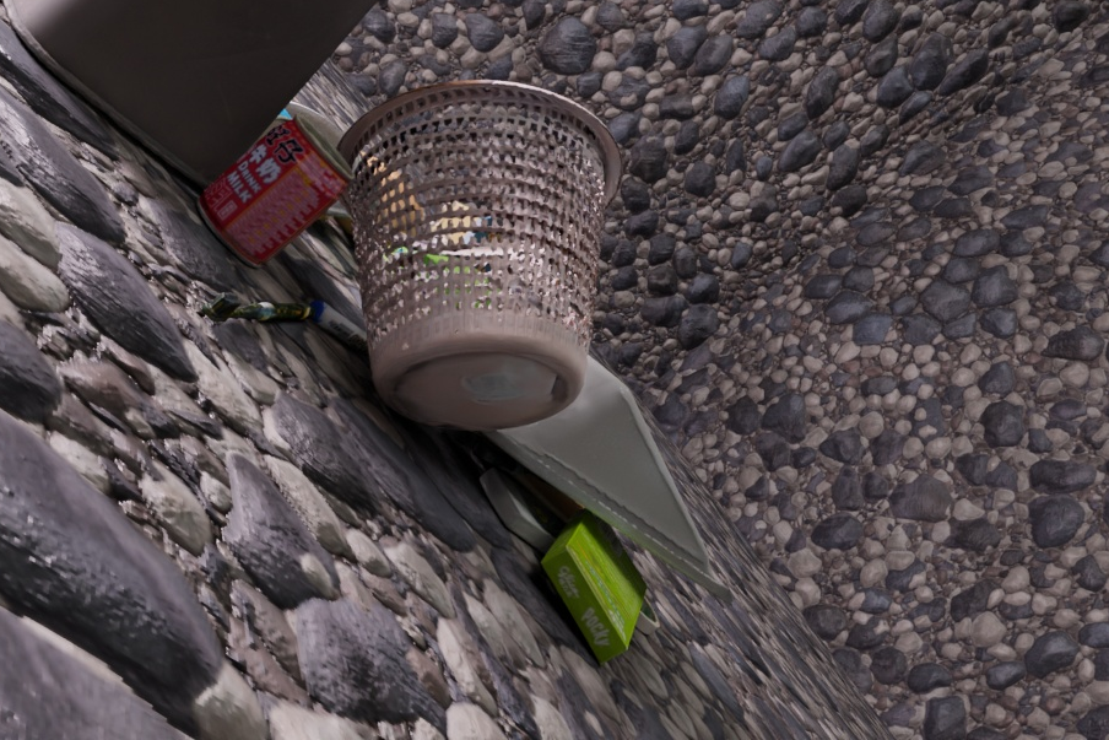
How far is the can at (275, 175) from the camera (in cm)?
77.9
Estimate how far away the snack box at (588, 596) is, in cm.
87.0
